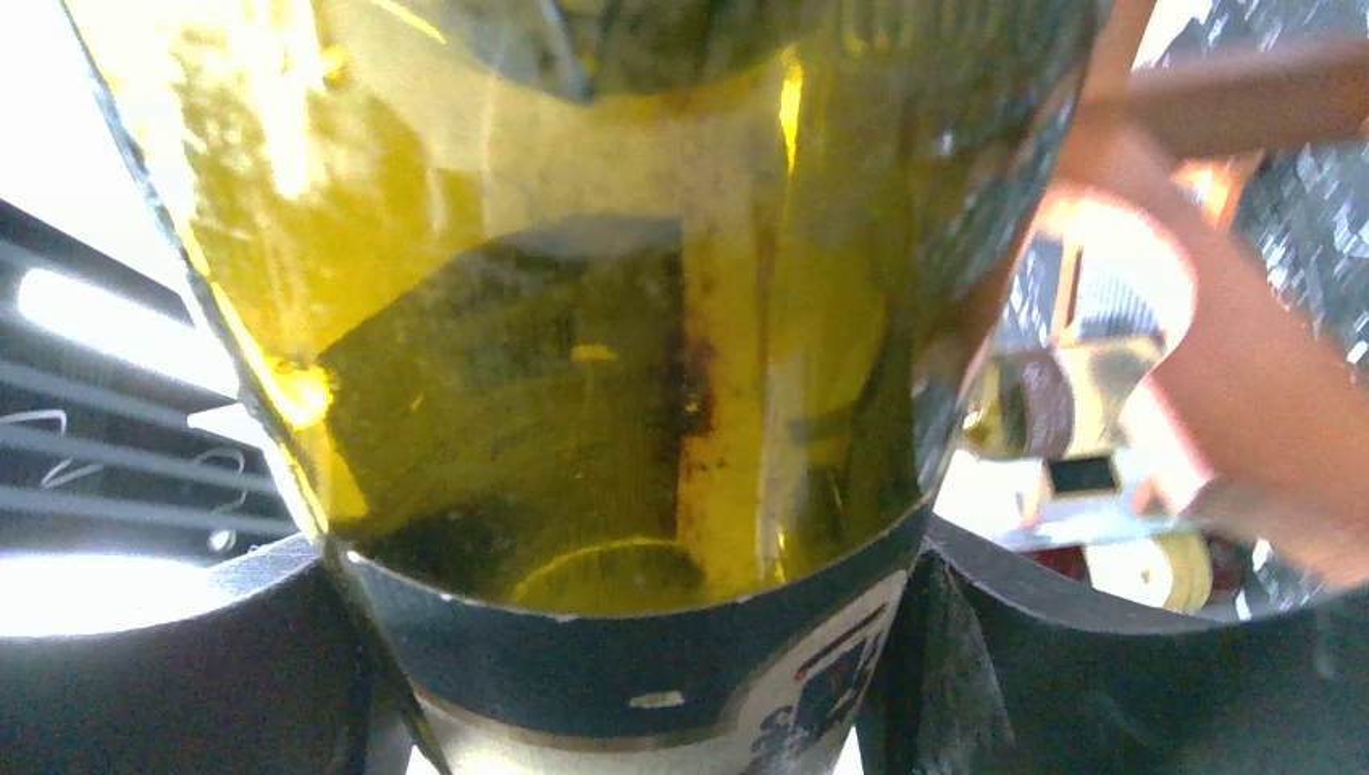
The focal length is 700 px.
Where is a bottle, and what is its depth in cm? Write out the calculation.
Position in the image: (1053, 394)
Endpoints: (1059, 347), (1069, 457)
Size in the image = sqrt((1069 - 1059)^2 + (457 - 347)^2) = 110 px
Actual size ≈ 6.7 cm
Depth = focal length * actual size / size in the image = 700 * 6.7 / 110 = 42.6 cm
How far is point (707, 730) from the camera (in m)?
0.08
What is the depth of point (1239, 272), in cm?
15.0
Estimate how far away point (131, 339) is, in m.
2.04
